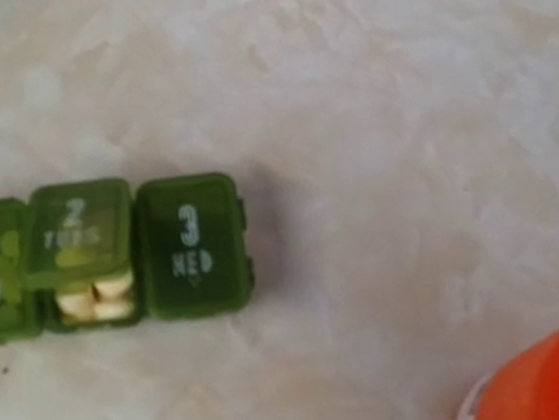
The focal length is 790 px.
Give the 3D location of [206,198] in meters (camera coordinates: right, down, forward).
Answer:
(-0.021, -0.003, 0.221)

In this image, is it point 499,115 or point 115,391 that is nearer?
point 115,391

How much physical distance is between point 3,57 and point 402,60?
0.139 metres

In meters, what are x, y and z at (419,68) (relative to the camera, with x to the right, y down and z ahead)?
(0.048, -0.048, 0.263)

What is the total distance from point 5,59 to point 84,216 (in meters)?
0.092

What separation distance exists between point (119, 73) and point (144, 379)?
0.338ft

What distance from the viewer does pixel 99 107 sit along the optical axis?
259mm

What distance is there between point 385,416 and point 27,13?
18.5 cm

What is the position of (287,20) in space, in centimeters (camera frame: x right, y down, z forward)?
(0.3, -6.6, 27.0)

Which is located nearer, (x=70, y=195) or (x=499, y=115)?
(x=70, y=195)

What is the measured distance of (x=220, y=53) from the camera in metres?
0.265

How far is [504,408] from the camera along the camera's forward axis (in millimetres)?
168

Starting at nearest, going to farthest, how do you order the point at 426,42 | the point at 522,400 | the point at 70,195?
the point at 522,400 < the point at 70,195 < the point at 426,42

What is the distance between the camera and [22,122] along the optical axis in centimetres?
25.7

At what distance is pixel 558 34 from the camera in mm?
268

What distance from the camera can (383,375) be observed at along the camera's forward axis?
0.228m

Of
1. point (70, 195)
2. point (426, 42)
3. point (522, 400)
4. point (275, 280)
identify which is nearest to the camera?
point (522, 400)

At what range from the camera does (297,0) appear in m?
0.273

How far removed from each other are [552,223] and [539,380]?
10.9 centimetres

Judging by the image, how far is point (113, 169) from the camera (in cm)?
25.1

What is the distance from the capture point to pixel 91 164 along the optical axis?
25.2cm

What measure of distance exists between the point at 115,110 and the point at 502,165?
5.08 inches

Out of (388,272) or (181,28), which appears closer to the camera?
(388,272)
